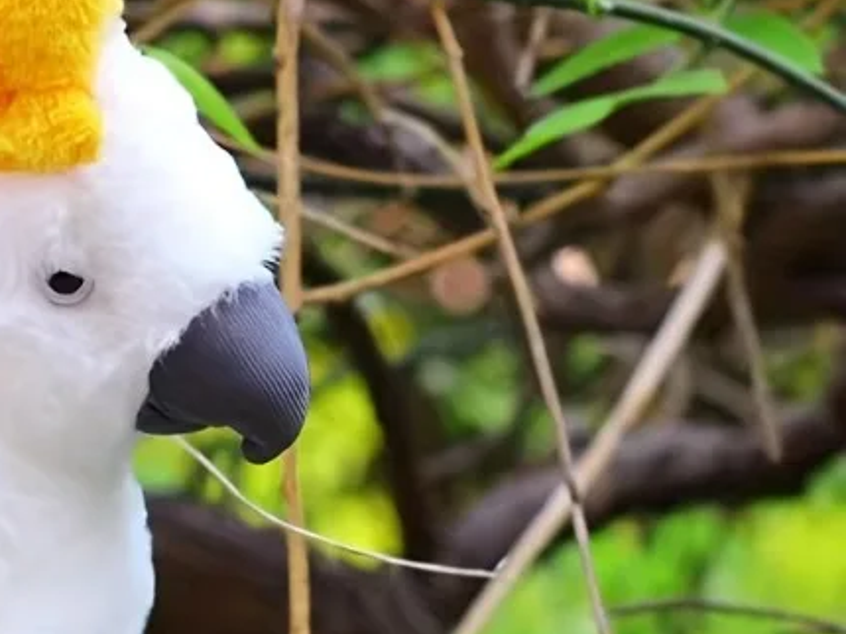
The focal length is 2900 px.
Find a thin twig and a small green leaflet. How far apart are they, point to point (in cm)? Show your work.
Thin twig: at (292, 298), depth ≈ 66.6 cm
Small green leaflet: at (608, 107), depth ≈ 71.3 cm
Difference across the image ≈ 9.7 cm
Depth difference = 71.3 - 66.6 = 4.7 cm
Straight-line distance = sqrt(difference across the image^2 + depth difference^2) = sqrt(9.7^2 + 4.7^2) = 10.8 cm
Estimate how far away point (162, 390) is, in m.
0.559
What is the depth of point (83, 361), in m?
0.556
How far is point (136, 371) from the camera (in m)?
0.557
